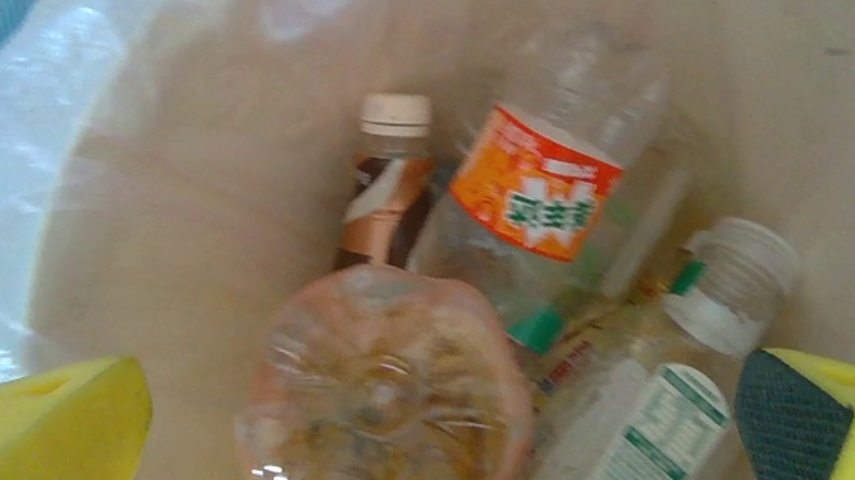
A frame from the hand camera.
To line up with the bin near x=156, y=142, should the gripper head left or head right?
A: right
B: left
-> B
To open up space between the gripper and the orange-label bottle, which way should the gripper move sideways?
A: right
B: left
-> B
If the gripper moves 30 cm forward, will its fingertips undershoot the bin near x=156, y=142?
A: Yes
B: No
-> B
